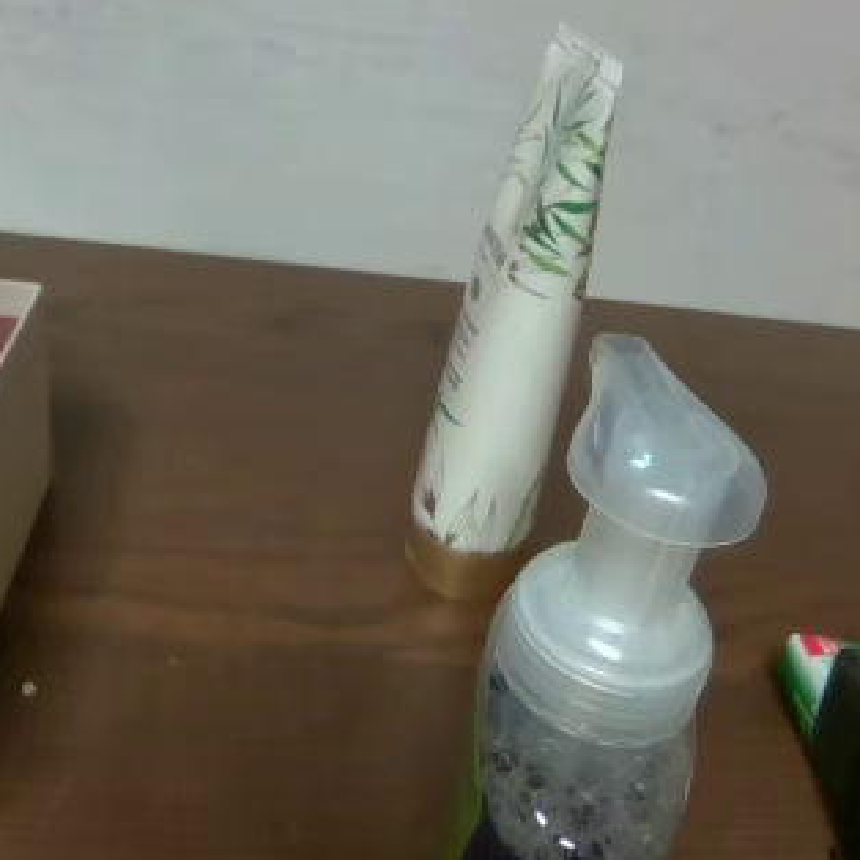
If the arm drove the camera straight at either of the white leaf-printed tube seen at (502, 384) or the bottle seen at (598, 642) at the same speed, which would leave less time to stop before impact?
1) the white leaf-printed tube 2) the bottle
2)
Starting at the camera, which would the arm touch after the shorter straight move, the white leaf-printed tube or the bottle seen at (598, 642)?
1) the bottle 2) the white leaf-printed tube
1)
